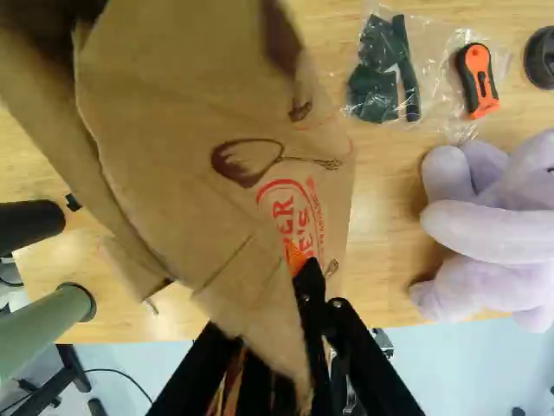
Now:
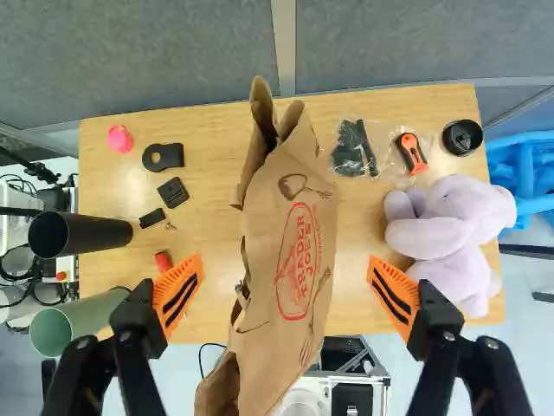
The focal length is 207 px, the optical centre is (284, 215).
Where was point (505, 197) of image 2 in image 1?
out of view
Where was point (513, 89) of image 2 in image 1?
out of view
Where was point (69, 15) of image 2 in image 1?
out of view
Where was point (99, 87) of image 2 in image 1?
out of view
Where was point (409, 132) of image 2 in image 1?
[479, 42]
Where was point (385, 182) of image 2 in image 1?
[430, 131]
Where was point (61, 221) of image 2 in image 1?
out of view
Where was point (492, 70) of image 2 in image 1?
out of view
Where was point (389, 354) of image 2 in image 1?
hidden
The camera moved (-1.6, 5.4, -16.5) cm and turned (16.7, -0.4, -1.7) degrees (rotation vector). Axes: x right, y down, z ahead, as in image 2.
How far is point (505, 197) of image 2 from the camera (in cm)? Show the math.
In image 1: out of view, so can't triangulate
Depth by eye ≈ 33.4 cm
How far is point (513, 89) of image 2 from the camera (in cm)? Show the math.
In image 1: out of view, so can't triangulate
Depth by eye ≈ 62.9 cm
